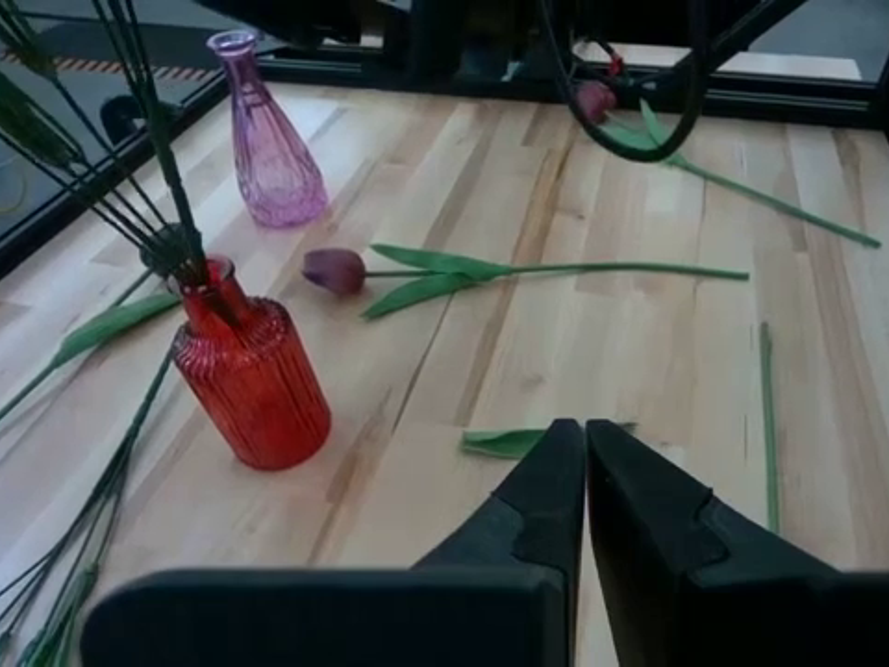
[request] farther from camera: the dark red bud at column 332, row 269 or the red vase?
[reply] the dark red bud
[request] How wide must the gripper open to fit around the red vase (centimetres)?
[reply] around 5.5 centimeters
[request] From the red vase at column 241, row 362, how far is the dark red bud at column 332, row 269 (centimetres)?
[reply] around 15.6 centimeters
